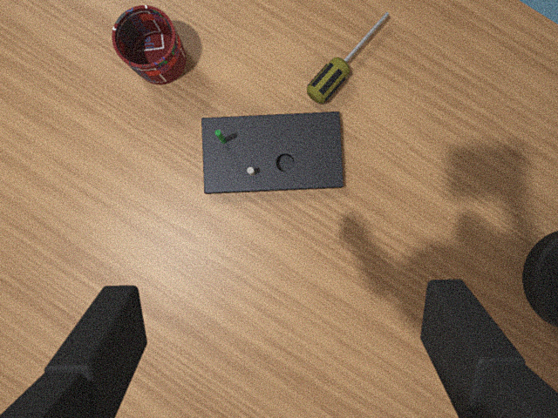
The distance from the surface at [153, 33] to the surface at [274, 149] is 6 inches.
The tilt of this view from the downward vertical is 2 deg.
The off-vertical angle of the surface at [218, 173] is 90 deg.
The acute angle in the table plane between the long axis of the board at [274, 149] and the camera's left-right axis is 3 deg.
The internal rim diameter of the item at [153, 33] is 2 inches.
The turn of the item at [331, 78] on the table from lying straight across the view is 49 deg.
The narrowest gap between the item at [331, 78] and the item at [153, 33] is 4 inches.
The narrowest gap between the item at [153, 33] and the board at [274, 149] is 2 inches.
